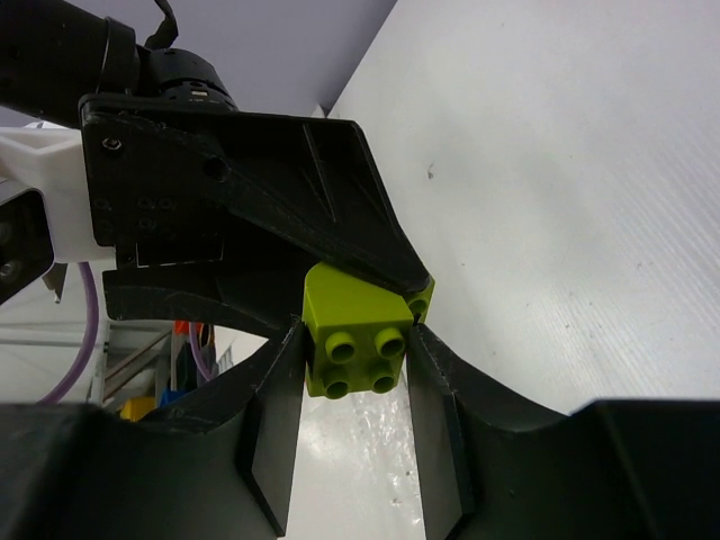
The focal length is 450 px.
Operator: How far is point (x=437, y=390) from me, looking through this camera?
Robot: 8.6 cm
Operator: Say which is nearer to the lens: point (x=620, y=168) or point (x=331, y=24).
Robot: point (x=620, y=168)
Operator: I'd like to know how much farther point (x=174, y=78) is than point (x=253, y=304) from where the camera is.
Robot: 3.4 cm
